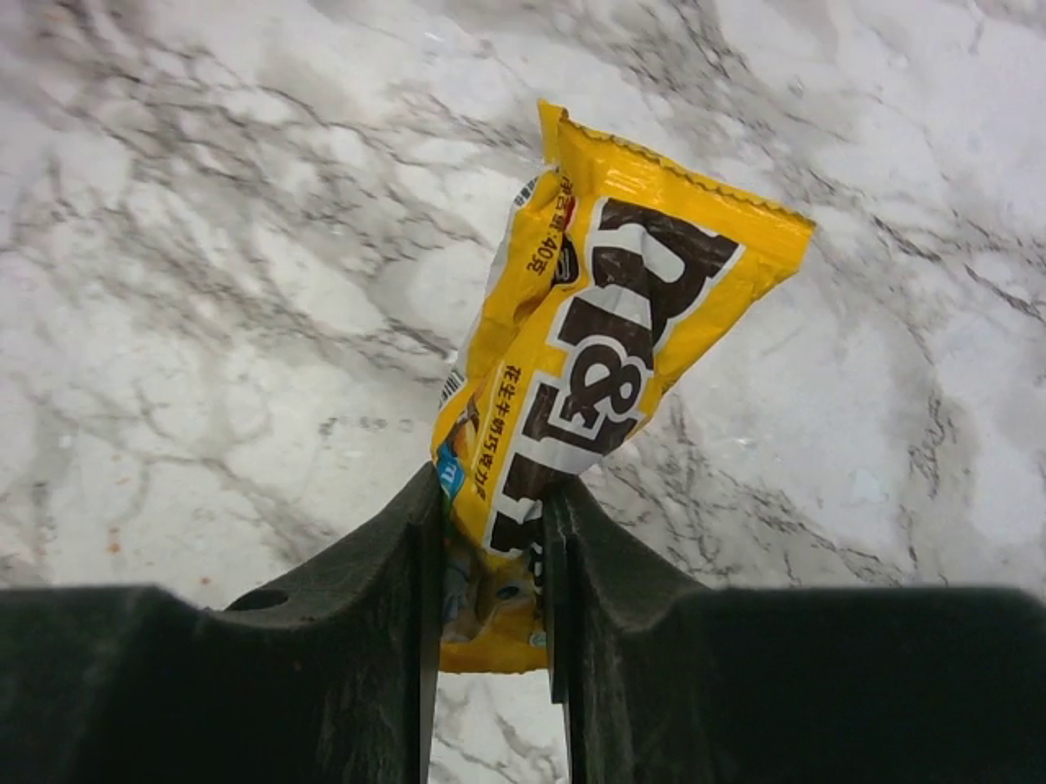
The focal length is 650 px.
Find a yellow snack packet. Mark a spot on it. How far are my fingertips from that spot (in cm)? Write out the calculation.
Where the fingertips would meet: at (496, 474), depth ≈ 14.9 cm
Yellow snack packet: at (630, 260), depth ≈ 11.0 cm
Ahead = object depth - fingertip depth = 11.0 - 14.9 = -3.9 cm
Right of the fingertips ≈ 2.5 cm
Down from the fingertips ≈ -4.1 cm
Distance = √(ahead² + right² + down²) = √((-3.9)² + 2.5² + (-4.1)²) = 6.2 cm
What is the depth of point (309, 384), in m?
0.29
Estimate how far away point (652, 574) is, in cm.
8.2
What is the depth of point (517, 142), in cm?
27.5
